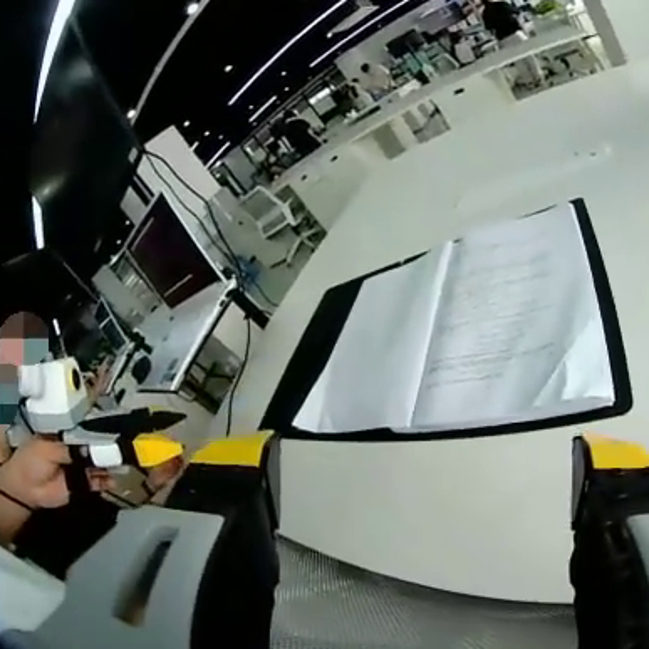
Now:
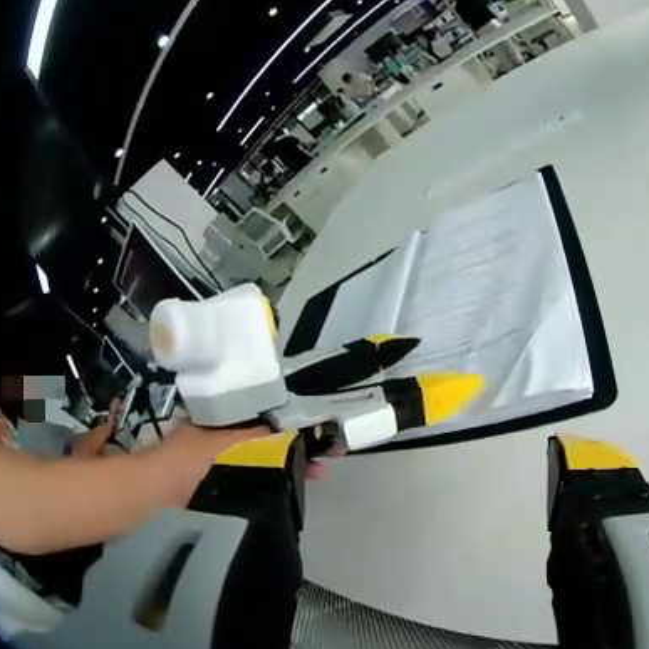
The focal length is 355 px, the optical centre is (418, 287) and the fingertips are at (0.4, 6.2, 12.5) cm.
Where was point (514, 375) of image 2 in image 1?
[551, 382]
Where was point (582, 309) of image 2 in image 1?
[607, 331]
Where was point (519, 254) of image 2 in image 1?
[553, 277]
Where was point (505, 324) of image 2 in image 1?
[542, 338]
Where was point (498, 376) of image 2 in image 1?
[537, 382]
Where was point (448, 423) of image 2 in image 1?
[489, 418]
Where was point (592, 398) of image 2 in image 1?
[613, 405]
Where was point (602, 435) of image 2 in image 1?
[625, 435]
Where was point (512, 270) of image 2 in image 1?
[547, 292]
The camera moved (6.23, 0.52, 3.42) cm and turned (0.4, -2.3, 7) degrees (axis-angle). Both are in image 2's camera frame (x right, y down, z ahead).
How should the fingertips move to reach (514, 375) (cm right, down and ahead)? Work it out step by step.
Match in image 1: (551, 382)
Lens distortion: too large to triangulate
Estimated depth ≈ 22.8 cm
Right of the camera ≈ 6.5 cm
Down from the camera ≈ 6.0 cm
Offset = (right, down, depth) − fingertips = (6.5, 6.0, 22.8) − (0.4, 6.2, 12.5) = (6.1, -0.2, 10.3) cm
Between the fingers? no
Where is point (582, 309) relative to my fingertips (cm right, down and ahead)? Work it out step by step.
Match in image 1: (607, 331)
Lens distortion: too large to triangulate
Estimated depth ≈ 23.6 cm
Right of the camera ≈ 11.8 cm
Down from the camera ≈ 1.6 cm
Offset = (right, down, depth) − fingertips = (11.8, 1.6, 23.6) − (0.4, 6.2, 12.5) = (11.4, -4.6, 11.1) cm
Between the fingers? no
